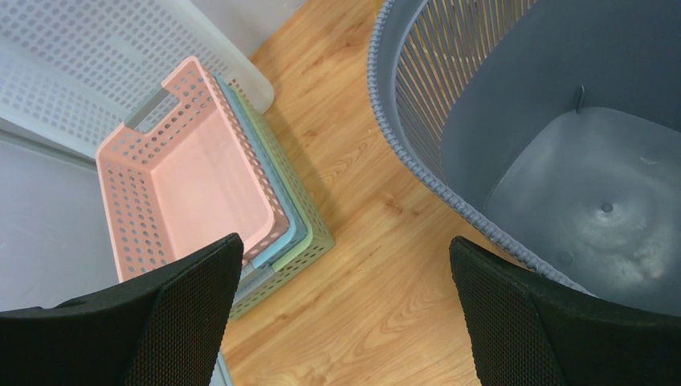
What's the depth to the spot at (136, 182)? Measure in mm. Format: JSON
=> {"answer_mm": 514}
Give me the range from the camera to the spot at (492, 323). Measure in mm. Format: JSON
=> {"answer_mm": 105}
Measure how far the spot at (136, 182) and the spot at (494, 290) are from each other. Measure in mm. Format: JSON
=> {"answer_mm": 548}
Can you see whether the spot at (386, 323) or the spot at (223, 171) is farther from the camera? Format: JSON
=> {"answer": "spot at (223, 171)"}
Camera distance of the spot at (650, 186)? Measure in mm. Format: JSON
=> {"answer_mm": 334}
